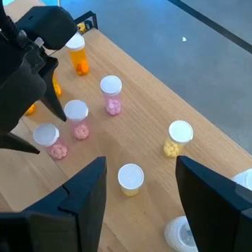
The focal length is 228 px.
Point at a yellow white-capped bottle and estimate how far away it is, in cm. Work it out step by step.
Pixel: (130, 178)
Opposite edges: (117, 179), (143, 179)
Size in the image = 143 − 117 = 26 px
Physical size ≈ 2.6 cm
Depth = focal length × physical size ÷ size in the image = 228 × 2.6 ÷ 26 = 22.8 cm
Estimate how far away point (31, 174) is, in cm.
44.4
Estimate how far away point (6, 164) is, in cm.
45.3
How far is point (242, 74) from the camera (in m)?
1.60
